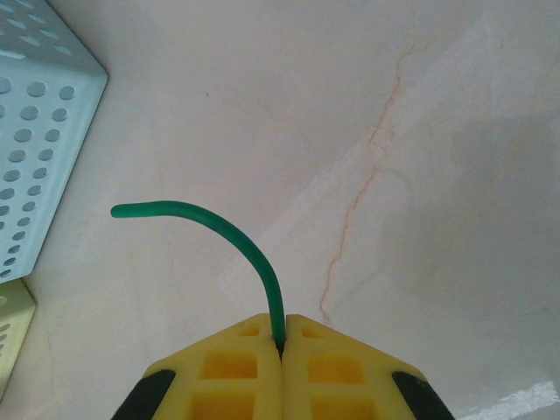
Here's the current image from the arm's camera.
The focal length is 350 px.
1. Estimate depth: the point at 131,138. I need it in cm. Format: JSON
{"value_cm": 19.8}
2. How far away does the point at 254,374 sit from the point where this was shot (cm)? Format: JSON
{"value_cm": 7.2}
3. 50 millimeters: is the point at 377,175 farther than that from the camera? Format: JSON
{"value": true}
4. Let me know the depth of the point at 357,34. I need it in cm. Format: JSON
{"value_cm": 12.7}
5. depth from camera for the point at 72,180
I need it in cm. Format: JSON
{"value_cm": 23.4}
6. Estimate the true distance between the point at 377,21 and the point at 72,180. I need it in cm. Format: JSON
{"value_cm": 21.5}
